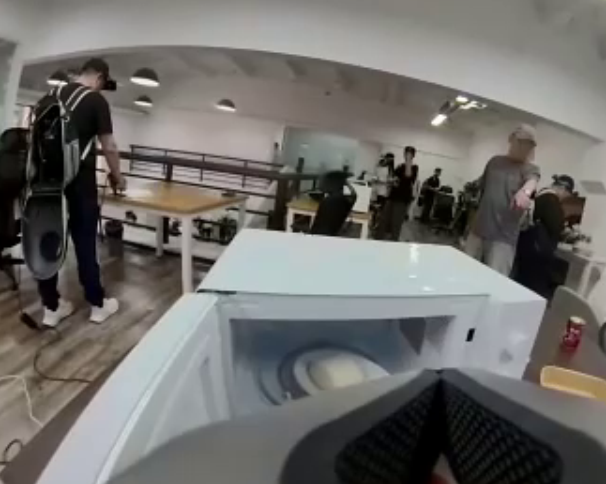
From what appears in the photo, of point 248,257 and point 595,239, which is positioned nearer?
point 248,257

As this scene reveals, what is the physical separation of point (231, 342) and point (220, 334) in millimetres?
19

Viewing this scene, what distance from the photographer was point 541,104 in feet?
5.616

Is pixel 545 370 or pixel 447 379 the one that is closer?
pixel 447 379

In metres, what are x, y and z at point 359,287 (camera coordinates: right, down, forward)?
(0.061, 0.053, 0.316)

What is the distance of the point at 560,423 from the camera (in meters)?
0.044

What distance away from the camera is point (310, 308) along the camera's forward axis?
300 mm

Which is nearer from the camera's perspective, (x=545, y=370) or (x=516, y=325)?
(x=516, y=325)

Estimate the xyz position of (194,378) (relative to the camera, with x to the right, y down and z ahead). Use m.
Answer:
(-0.094, 0.108, 0.233)

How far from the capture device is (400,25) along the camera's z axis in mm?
1801

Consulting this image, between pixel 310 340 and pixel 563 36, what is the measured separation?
323.6 cm

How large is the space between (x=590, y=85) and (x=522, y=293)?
3.091 meters

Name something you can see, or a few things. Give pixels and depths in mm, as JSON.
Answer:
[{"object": "white round dish", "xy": [325, 370], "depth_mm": 443}, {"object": "yellow dish", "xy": [578, 385], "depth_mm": 354}]

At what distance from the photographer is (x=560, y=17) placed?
138.4 cm

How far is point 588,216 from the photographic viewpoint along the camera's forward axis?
2024mm

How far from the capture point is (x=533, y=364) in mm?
478

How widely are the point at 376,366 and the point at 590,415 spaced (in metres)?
0.436

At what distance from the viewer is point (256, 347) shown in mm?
512
